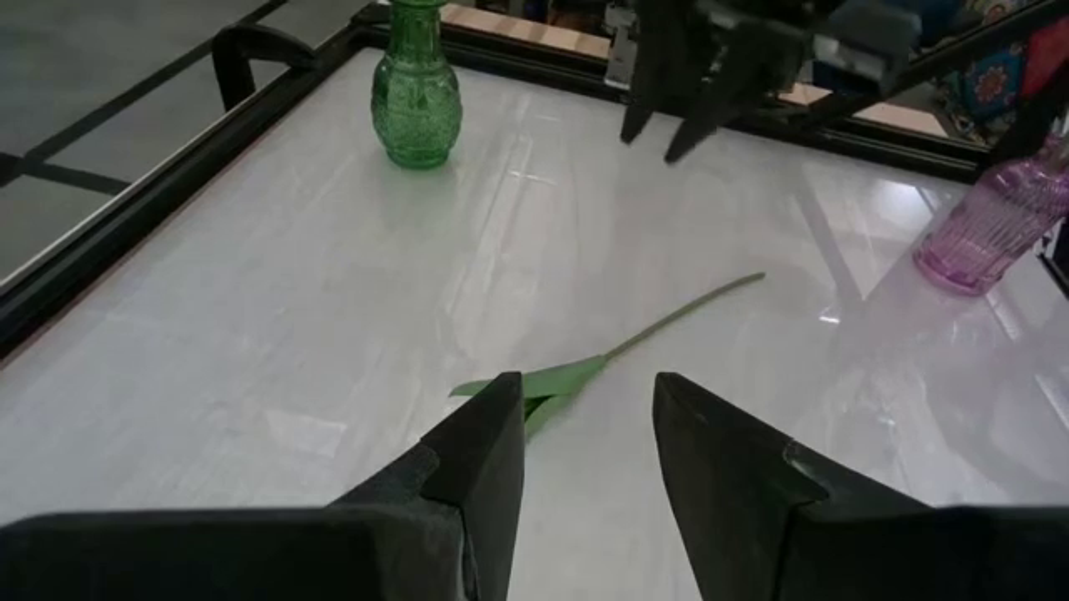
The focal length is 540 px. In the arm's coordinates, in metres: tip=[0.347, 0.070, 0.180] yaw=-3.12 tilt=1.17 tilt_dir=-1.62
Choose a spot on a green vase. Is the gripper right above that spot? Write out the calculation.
Green vase: at (418, 111)
Spot straight below the gripper: below the picture
Gap right in the picture ≈ -0.093 m
Gap up in the picture ≈ 0.348 m
Picture right, in the arm's axes = (cos(yaw), sin(yaw)) = (cos(-3.12), sin(-3.12)) = (-1.000, -0.022)
Picture up, in the arm's axes = (-sin(yaw), cos(yaw)) = (0.022, -1.000)
Move = gap right × picture right + gap up × picture up = -0.093 × (-1.000, -0.022) + 0.348 × (0.022, -1.000) = (0.101, -0.346) m
Goal = tip + move = (0.347, 0.070) + (0.101, -0.346) = (0.448, -0.276) m
Distance to move = √(0.101² + (-0.346)²) = 0.360 m
Lined up (within 0.02 m)? 0.360 ≥ 0.02, so no
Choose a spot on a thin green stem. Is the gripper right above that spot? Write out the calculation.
Thin green stem: at (740, 282)
Spot straight below the gripper: below the picture
Gap right in the picture ≈ 0.174 m
Gap up in the picture ≈ 0.256 m
Picture right, in the arm's axes = (cos(yaw), sin(yaw)) = (cos(-3.12), sin(-3.12)) = (-1.000, -0.022)
Picture up, in the arm's axes = (-sin(yaw), cos(yaw)) = (0.022, -1.000)
Move = gap right × picture right + gap up × picture up = 0.174 × (-1.000, -0.022) + 0.256 × (0.022, -1.000) = (-0.168, -0.260) m
Goal = tip + move = (0.347, 0.070) + (-0.168, -0.260) = (0.179, -0.190) m
Distance to move = √((-0.168)² + (-0.260)²) = 0.310 m
Lined up (within 0.02 m)? 0.310 ≥ 0.02, so no
